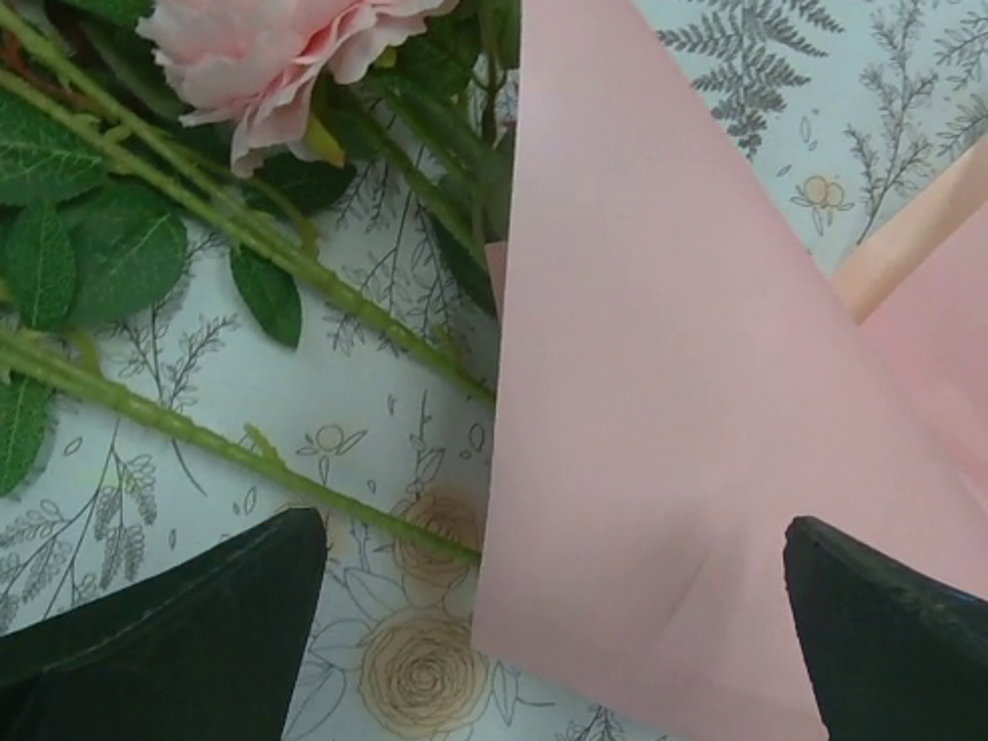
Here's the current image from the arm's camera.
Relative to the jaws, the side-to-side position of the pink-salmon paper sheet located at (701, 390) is 3.1 cm right.
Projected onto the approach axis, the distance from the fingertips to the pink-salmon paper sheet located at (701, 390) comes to 3.2 cm.
